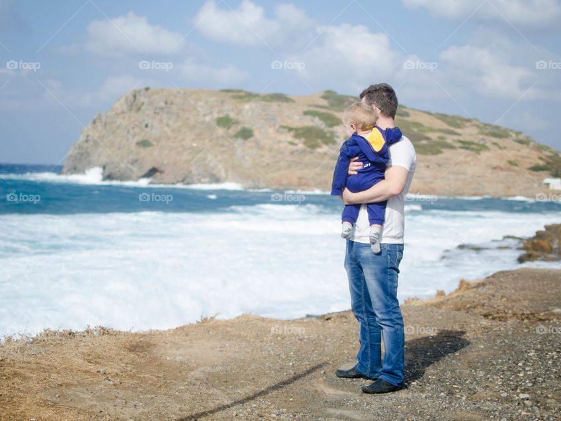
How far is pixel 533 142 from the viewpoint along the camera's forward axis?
70.7 m

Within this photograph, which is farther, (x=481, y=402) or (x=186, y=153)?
(x=186, y=153)

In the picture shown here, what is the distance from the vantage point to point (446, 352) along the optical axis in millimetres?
4699

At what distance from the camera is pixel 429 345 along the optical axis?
197 inches

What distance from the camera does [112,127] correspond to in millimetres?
61426

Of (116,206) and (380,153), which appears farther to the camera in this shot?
(116,206)

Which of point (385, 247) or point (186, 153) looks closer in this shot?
point (385, 247)

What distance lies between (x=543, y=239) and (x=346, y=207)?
49.3 feet

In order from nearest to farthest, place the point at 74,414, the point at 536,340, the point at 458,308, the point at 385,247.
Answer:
the point at 74,414, the point at 385,247, the point at 536,340, the point at 458,308

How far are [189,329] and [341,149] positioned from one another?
135 inches

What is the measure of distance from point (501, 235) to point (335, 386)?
18.1 metres

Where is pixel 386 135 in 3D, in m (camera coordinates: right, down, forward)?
(0.85, -0.60, 3.48)

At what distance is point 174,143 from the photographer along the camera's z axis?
2235 inches

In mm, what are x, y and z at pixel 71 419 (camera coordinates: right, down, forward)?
(-1372, 1366, 2821)

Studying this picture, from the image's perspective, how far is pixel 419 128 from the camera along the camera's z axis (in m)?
64.9

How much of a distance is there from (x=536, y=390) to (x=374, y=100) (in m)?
2.68

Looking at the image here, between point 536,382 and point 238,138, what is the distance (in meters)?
54.0

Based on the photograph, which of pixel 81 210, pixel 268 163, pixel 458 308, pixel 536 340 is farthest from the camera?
pixel 268 163

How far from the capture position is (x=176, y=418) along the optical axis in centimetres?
306

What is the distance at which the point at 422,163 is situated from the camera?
4995 centimetres

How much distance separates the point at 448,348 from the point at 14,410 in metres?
4.14

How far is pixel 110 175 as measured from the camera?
57.3 meters

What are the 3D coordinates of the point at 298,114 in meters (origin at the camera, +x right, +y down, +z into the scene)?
(2.49, -13.73, 61.78)
